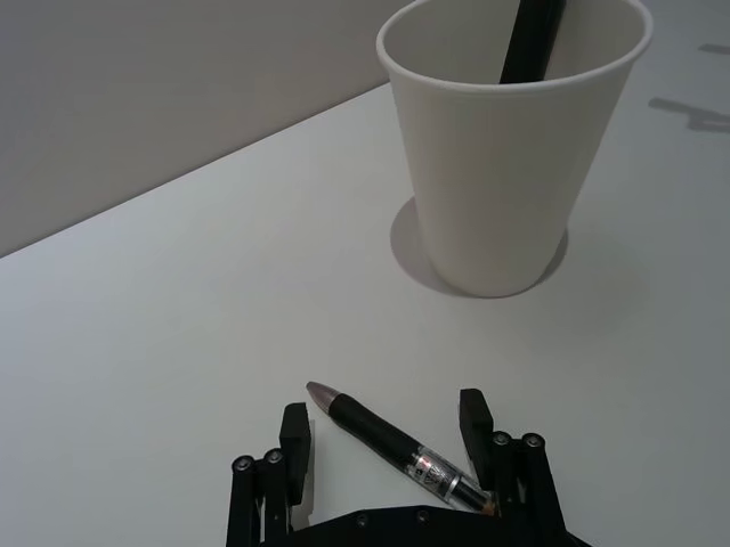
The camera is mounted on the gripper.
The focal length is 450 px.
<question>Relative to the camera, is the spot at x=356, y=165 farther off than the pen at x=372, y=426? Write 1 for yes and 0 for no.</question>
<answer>1</answer>
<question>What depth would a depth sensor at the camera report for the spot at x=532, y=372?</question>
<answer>About 19.2 centimetres.</answer>
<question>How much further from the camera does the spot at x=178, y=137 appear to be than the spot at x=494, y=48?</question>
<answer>About 12.6 centimetres.</answer>
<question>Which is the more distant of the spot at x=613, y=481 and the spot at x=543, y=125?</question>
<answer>The spot at x=613, y=481.</answer>
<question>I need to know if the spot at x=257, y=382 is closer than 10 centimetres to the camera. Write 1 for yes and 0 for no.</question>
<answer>0</answer>
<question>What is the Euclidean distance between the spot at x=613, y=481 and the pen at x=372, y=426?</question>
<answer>About 8.9 centimetres.</answer>
